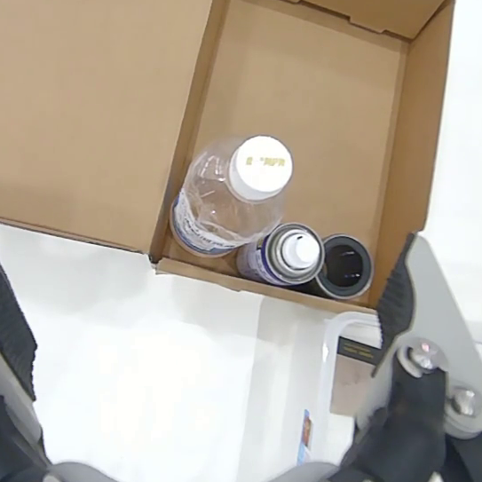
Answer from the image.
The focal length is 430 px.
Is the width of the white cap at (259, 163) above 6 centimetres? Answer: No.
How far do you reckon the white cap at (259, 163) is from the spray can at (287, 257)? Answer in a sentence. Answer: In the real scene, the white cap at (259, 163) and the spray can at (287, 257) are separated by 10.6 centimetres, point to point.
